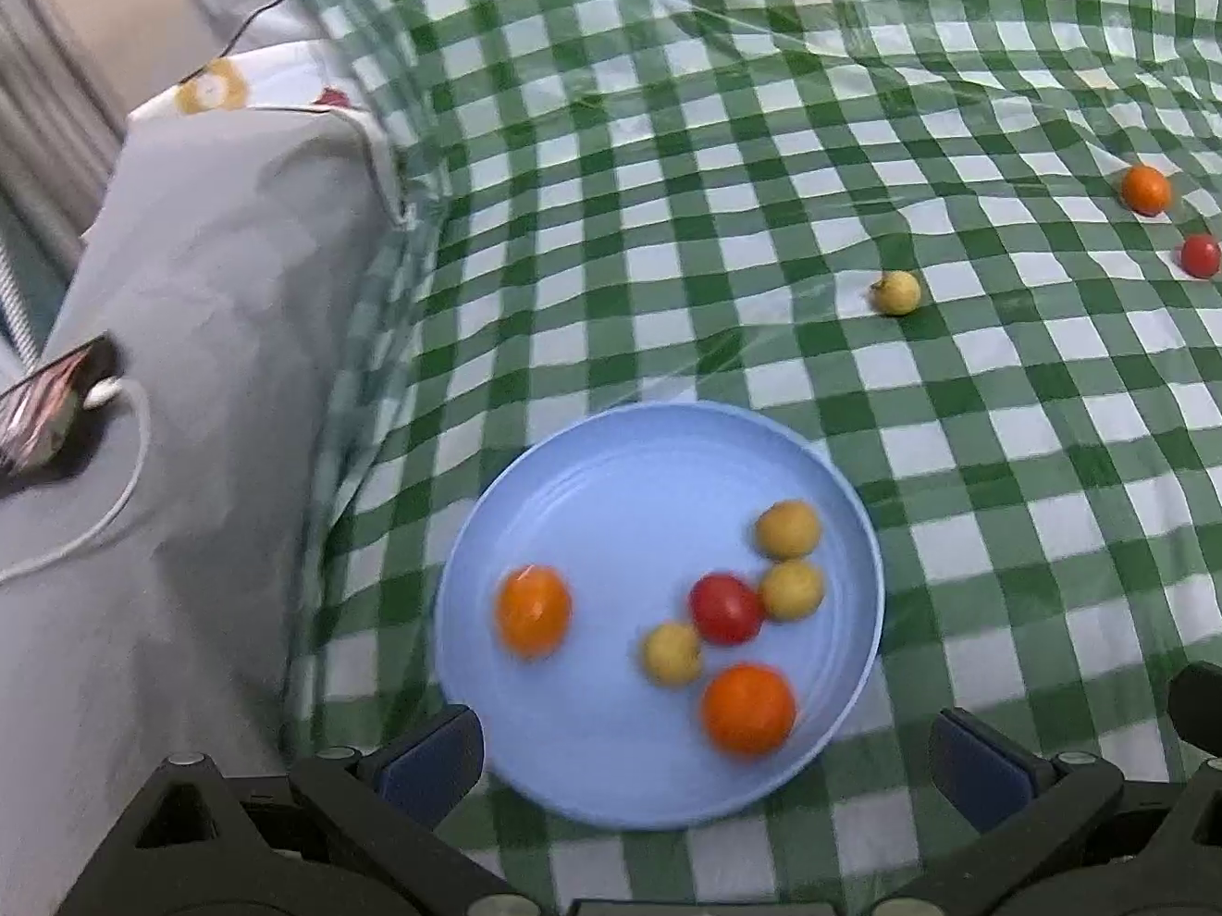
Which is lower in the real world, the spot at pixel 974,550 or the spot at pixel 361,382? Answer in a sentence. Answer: The spot at pixel 974,550 is lower.
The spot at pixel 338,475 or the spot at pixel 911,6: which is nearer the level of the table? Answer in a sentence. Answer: The spot at pixel 338,475 is lower.
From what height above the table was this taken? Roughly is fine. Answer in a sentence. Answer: It's 29 centimeters up.
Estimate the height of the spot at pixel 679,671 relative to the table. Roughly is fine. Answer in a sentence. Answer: Its height is 2 centimeters.
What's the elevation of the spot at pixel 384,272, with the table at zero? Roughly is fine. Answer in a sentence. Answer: It's 3 centimeters up.
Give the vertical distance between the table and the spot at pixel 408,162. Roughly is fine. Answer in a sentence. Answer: Its height is 6 centimeters.
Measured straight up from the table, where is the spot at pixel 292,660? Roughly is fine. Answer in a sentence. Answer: It's 2 centimeters up.
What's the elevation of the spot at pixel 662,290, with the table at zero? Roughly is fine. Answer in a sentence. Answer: Its height is 0 centimeters.
